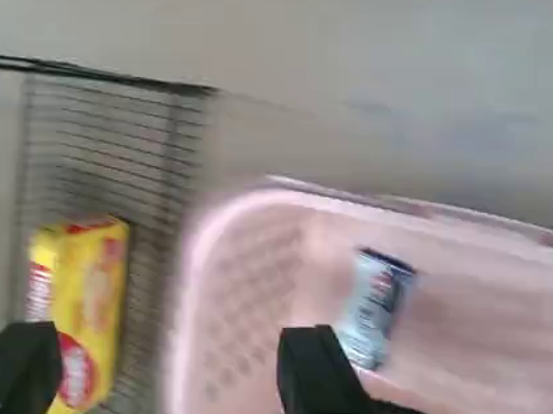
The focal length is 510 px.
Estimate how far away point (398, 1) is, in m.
0.388
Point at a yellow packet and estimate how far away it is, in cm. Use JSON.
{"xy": [79, 304], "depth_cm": 48.6}
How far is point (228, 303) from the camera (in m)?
0.336
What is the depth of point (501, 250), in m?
0.227
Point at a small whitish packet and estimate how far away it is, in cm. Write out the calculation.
Position in the image: (375, 304)
Edge pixels: (347, 302), (394, 319)
Size in the image = √((394 − 347)² + (319 − 302)²) = 50 px
Real size ≈ 3.8 cm
Distance = focal length × real size ÷ size in the image = 510 × 3.8 ÷ 50 = 38.8 cm
